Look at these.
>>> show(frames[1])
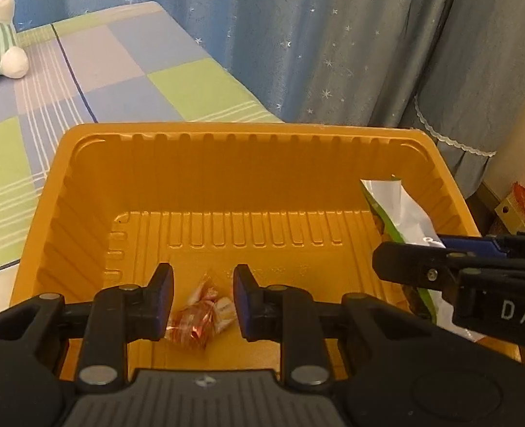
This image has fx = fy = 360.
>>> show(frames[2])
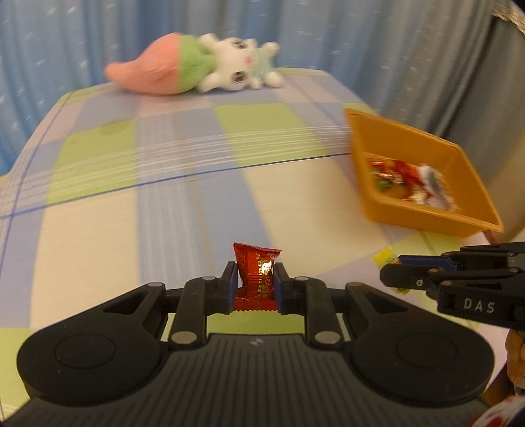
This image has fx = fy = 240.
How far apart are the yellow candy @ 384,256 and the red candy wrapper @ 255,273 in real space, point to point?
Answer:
11.1 cm
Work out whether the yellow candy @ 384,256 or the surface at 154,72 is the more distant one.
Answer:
The surface at 154,72
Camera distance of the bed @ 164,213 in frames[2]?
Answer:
27.7 cm
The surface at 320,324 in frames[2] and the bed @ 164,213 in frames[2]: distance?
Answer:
24.8 cm
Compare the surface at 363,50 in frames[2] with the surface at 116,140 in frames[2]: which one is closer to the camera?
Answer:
The surface at 116,140 in frames[2]
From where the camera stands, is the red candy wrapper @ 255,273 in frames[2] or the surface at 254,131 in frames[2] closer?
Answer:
The red candy wrapper @ 255,273 in frames[2]
